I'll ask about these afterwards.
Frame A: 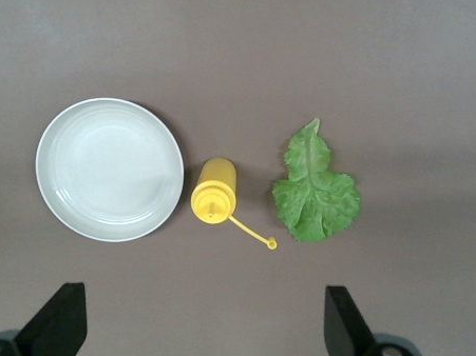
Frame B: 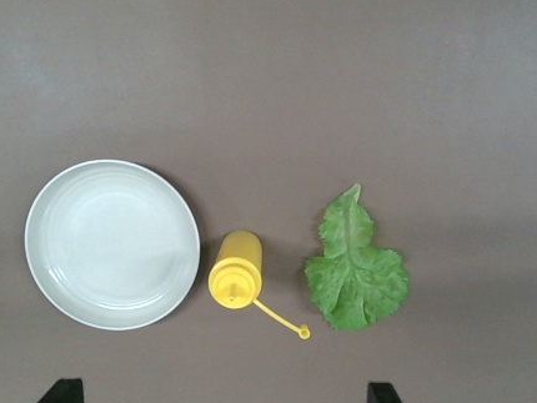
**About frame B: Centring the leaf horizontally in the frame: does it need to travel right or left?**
Left.

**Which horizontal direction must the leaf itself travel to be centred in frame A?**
Left.

